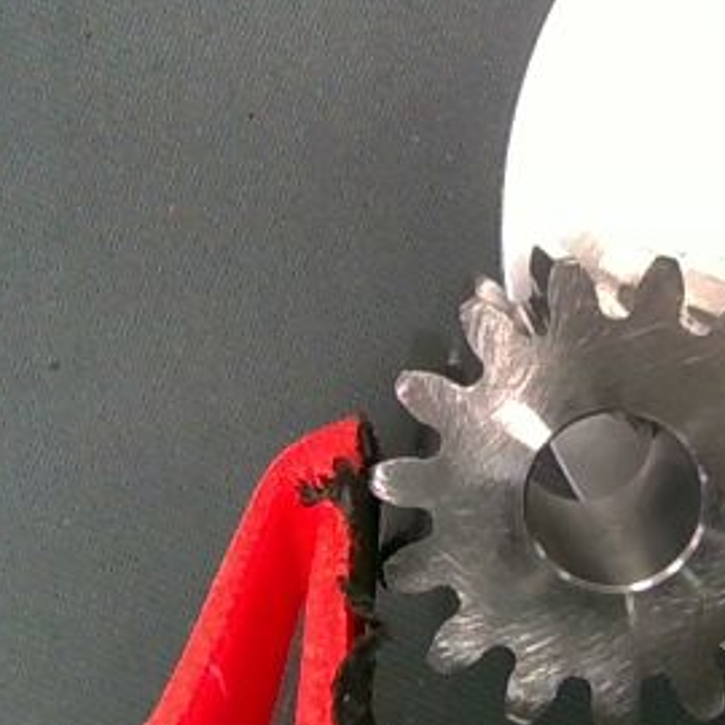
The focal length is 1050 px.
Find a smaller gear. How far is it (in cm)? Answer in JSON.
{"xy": [613, 503], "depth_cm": 9.3}
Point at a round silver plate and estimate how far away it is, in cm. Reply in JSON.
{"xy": [702, 100], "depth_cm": 14.4}
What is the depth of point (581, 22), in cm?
14.3
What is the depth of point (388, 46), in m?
0.147
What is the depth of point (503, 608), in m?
0.087
